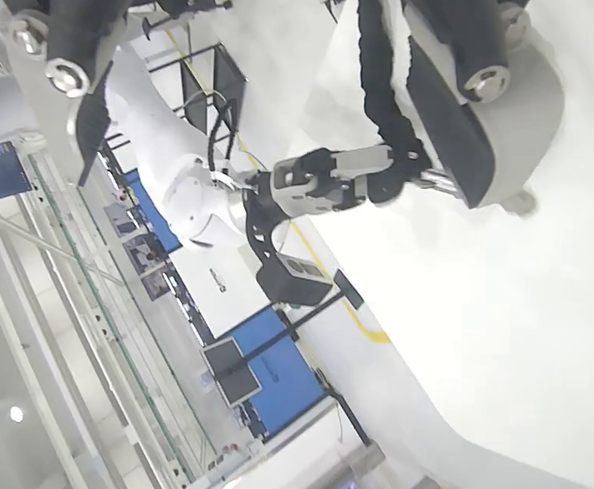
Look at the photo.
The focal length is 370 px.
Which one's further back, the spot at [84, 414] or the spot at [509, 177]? spot at [84, 414]
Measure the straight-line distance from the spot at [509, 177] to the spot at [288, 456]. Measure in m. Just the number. 4.3
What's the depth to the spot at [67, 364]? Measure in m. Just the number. 4.2
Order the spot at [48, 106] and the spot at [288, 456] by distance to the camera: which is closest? spot at [48, 106]
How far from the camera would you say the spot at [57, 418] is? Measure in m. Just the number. 3.7
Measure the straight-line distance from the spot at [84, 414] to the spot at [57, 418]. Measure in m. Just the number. 0.3
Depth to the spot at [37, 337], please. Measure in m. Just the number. 3.8
